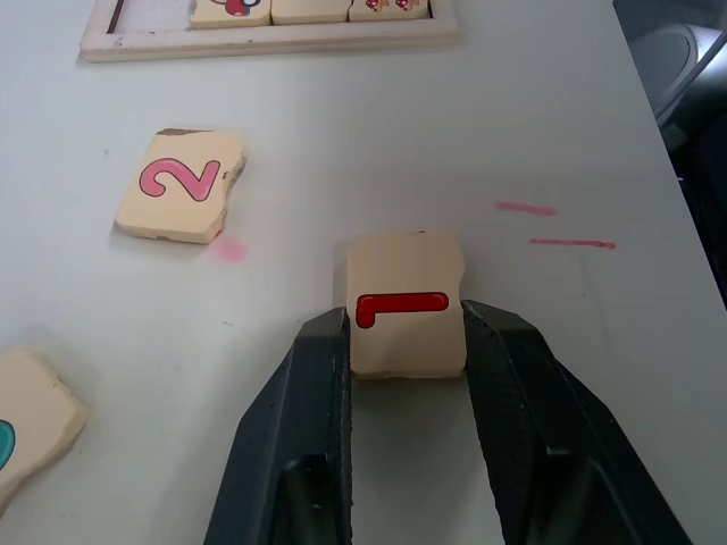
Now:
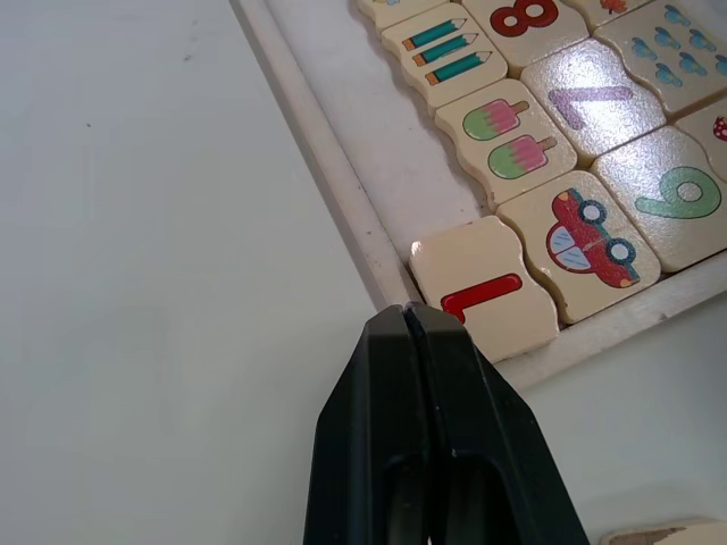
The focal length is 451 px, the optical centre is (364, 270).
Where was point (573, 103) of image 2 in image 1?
out of view
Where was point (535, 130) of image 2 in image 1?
out of view
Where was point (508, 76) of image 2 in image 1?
out of view
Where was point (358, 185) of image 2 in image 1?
out of view
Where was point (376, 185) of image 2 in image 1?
out of view
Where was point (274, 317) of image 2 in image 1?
out of view
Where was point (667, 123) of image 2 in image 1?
out of view
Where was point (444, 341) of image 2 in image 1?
on the gripper
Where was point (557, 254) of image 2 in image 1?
out of view
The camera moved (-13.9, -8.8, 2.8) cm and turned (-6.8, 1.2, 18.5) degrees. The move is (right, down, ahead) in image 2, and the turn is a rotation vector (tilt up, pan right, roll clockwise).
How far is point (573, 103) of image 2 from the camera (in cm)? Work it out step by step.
Same point in image 1: out of view, so can't triangulate
Depth by eye ≈ 12.9 cm
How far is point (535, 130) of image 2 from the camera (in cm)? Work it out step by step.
Same point in image 1: out of view, so can't triangulate
Depth by eye ≈ 12.8 cm
